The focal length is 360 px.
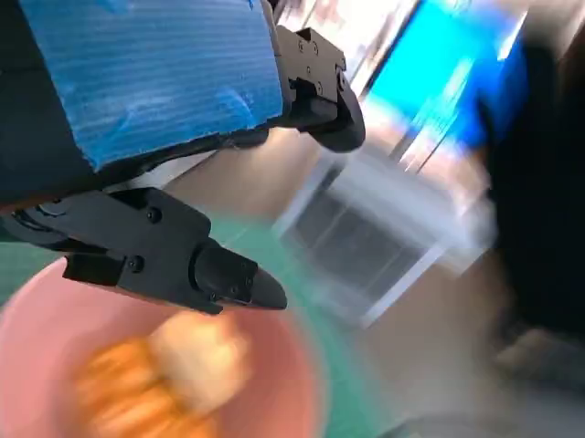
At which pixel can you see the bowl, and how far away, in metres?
(274,366), 0.285 metres

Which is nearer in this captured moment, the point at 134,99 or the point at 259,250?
the point at 134,99

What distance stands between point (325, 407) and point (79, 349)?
0.25 m

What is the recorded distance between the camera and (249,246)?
0.53 metres

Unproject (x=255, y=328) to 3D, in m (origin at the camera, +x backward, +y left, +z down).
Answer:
(-0.305, 0.031, 0.092)

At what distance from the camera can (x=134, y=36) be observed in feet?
0.18

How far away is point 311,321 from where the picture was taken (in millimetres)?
472

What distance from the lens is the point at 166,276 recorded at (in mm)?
91

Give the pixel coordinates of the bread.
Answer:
(196,352)

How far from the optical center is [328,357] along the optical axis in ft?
1.43

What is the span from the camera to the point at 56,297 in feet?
0.72

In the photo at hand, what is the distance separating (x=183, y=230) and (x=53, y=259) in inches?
12.28

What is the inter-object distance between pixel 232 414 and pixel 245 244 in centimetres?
28.7

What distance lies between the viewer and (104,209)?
0.08 metres

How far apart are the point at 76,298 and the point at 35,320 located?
32mm

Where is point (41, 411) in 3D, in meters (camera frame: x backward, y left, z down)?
(-0.193, 0.136, 0.103)

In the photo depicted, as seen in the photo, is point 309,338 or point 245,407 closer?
point 245,407

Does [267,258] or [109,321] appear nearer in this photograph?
[109,321]

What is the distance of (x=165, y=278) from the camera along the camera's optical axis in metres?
0.09
